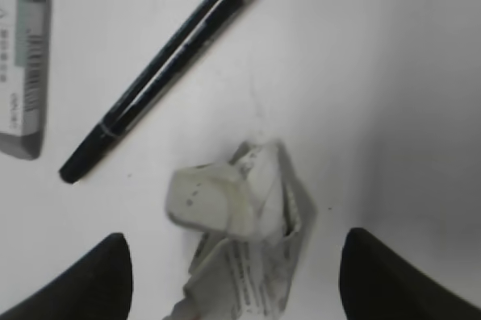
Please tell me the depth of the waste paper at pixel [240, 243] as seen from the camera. Roughly 4.9 inches from the viewpoint.
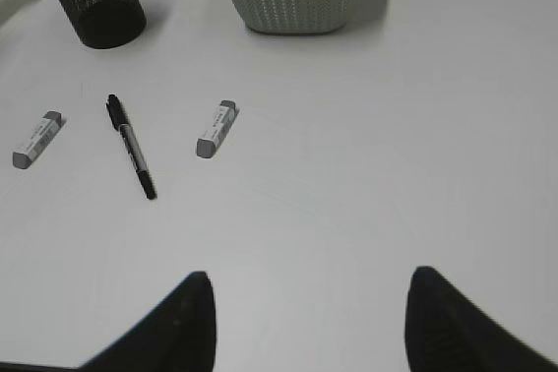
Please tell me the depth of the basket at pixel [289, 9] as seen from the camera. Roughly 19.3 inches from the viewpoint.
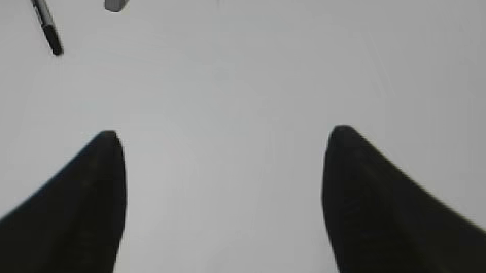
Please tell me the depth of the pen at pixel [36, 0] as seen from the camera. Roughly 17.4 inches from the viewpoint.
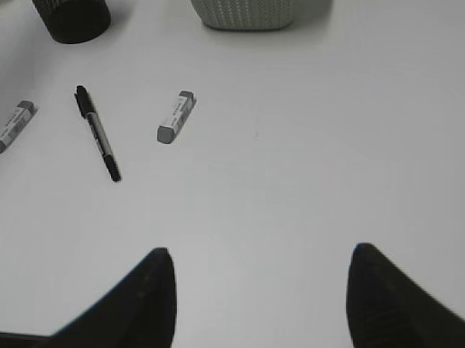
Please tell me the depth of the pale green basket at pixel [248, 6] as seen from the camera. Roughly 19.3 inches from the viewpoint.
